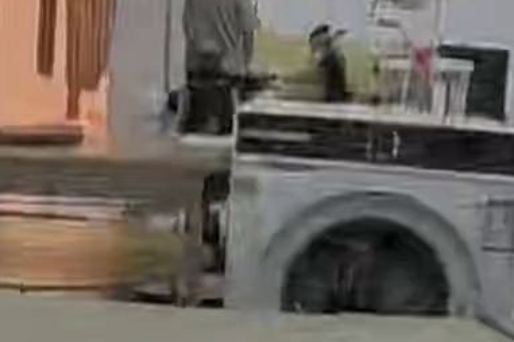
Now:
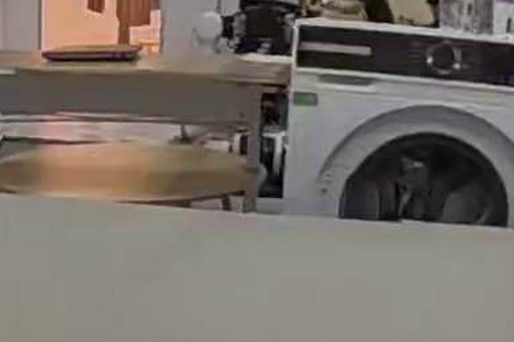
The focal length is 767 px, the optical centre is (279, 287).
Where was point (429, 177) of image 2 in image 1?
[372, 254]
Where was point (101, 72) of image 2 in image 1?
[45, 156]
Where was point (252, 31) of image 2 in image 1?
[196, 107]
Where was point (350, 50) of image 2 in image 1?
[289, 137]
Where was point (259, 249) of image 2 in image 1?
out of view
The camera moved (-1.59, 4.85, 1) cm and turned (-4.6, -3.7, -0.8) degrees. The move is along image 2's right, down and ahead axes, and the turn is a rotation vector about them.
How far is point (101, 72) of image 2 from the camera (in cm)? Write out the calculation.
Match in image 1: (45, 156)
Lens distortion: too large to triangulate
Depth ≈ 160.4 cm
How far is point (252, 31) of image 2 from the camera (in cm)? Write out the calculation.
Match in image 1: (196, 107)
Lens distortion: too large to triangulate
Depth ≈ 283.3 cm
